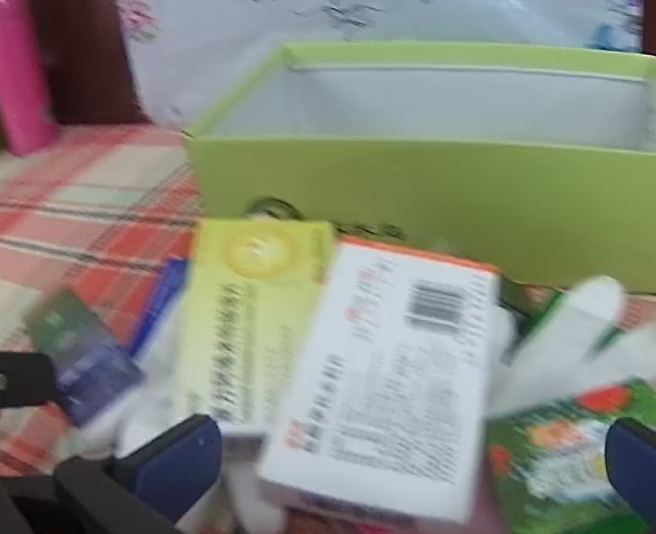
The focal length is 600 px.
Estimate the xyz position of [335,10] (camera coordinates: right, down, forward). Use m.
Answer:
(0.001, -0.217, 0.479)

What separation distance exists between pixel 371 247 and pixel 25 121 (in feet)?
1.75

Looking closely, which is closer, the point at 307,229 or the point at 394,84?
the point at 307,229

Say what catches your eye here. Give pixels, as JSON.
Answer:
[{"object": "green packet", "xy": [563, 455]}]

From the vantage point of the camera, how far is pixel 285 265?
0.883ft

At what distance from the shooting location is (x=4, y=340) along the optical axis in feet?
1.14

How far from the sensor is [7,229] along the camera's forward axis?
0.46 metres

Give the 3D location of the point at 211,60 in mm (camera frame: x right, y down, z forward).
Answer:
(-116, -198, 551)

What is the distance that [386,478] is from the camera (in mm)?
175

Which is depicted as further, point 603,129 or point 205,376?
point 603,129

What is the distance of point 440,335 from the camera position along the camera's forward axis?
0.699 ft

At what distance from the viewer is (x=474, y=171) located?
11.36 inches

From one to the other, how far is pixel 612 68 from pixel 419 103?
14.4cm

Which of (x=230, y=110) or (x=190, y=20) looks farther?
(x=190, y=20)

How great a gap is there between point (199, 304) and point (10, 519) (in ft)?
0.60

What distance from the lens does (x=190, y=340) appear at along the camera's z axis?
237 millimetres

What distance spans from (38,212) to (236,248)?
296mm

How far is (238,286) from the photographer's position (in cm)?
25.8
